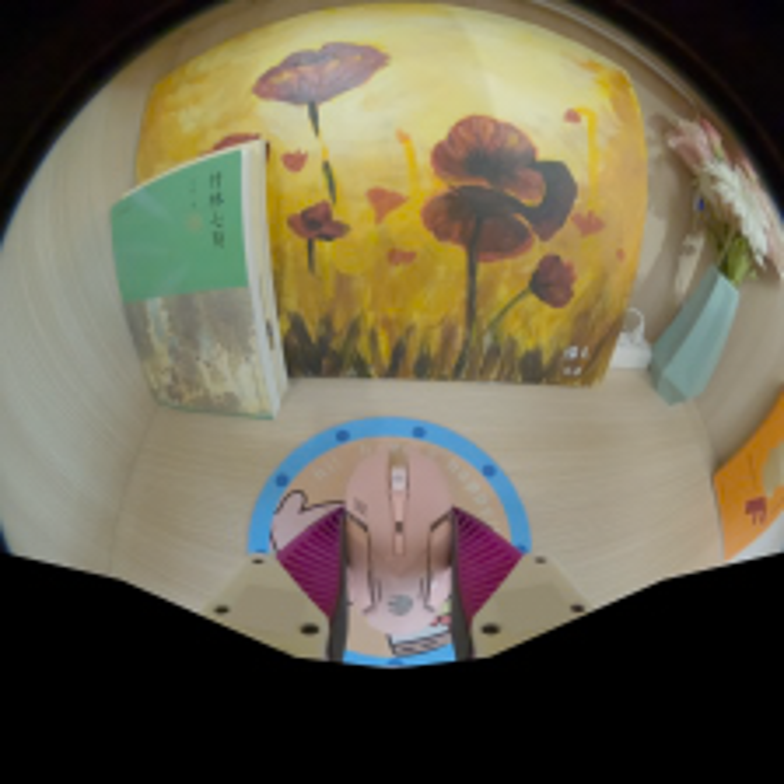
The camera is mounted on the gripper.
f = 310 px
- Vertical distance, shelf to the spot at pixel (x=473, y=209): 16.6cm
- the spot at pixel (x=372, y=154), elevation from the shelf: 20.6cm
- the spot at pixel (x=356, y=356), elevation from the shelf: 3.1cm
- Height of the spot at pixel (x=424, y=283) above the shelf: 10.3cm
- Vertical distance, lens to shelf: 22.8cm
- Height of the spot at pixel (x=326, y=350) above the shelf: 3.6cm
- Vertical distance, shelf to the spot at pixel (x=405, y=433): 0.0cm
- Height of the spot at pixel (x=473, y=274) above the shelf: 11.4cm
